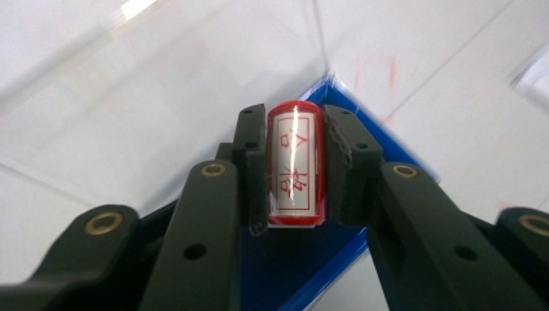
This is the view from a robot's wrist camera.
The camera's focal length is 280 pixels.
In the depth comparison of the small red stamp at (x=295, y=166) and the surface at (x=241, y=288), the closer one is the small red stamp at (x=295, y=166).
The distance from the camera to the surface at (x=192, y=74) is 7 inches.
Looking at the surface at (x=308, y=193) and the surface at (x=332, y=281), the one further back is the surface at (x=332, y=281).
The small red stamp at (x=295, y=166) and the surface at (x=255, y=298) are 3 inches apart.
